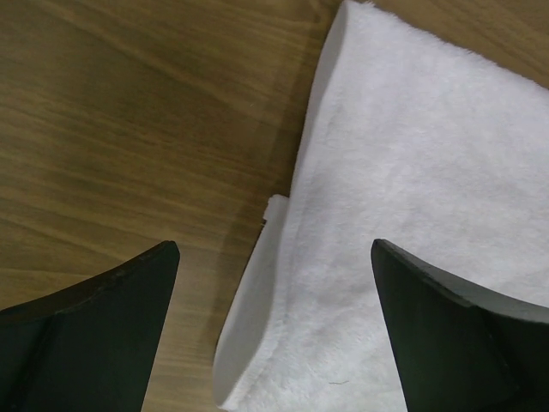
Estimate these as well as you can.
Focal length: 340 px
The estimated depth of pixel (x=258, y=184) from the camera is 19.5 centimetres.
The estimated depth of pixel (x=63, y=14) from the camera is 15.4 centimetres.
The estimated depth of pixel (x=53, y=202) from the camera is 17.2 centimetres.
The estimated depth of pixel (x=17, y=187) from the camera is 16.7 centimetres.
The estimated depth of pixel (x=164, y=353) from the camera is 20.6 centimetres.
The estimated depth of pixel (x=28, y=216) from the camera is 17.1 centimetres.
